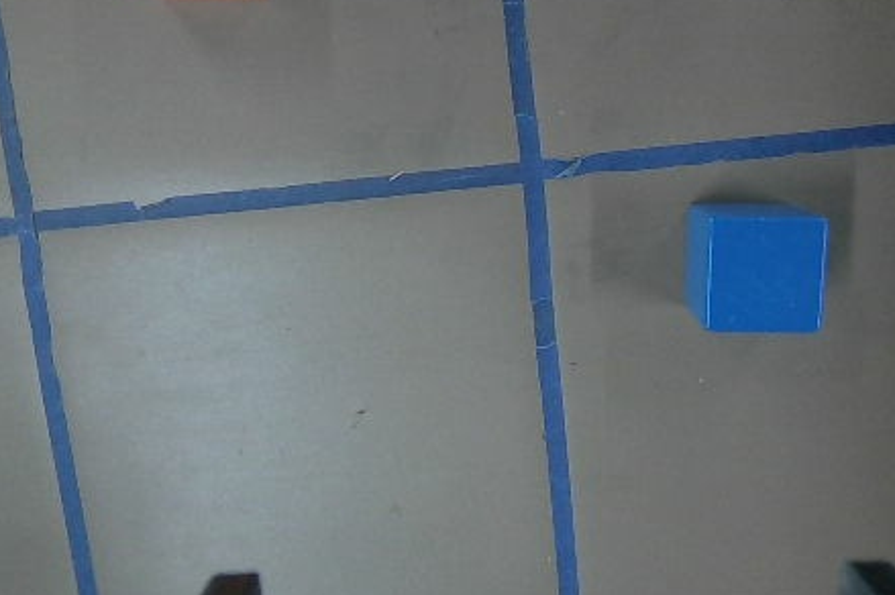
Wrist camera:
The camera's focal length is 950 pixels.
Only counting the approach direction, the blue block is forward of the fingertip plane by 9.4 inches.
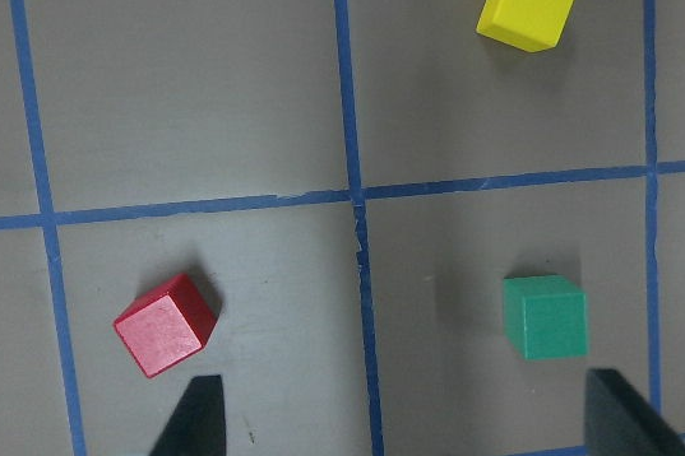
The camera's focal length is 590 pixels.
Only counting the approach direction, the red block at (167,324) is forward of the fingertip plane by 9.8 inches.
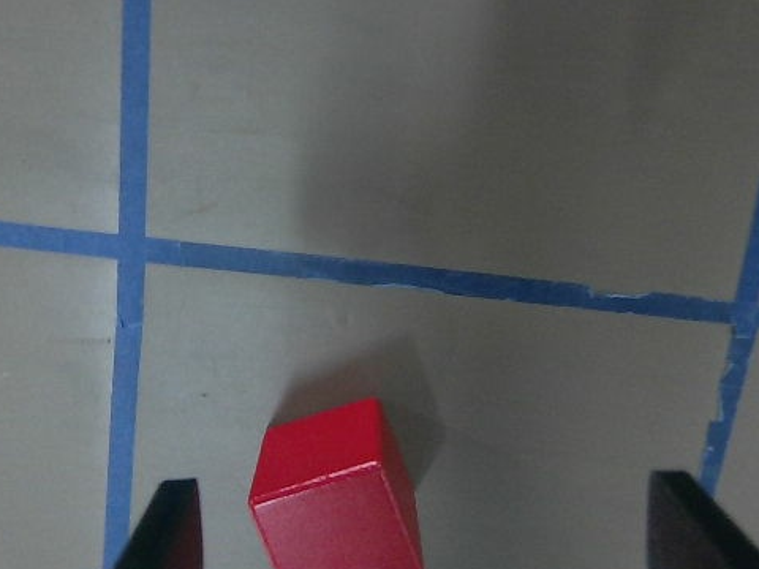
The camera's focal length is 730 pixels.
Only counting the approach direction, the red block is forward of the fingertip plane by 3.2 inches.
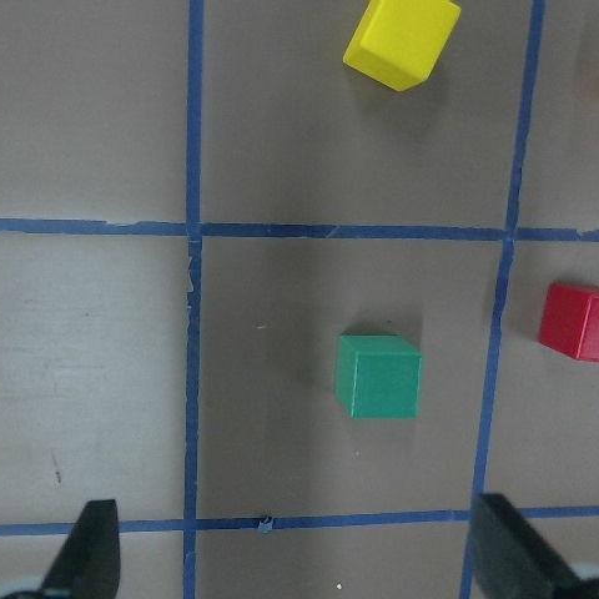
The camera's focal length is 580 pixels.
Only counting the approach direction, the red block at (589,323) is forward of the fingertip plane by 10.2 inches.
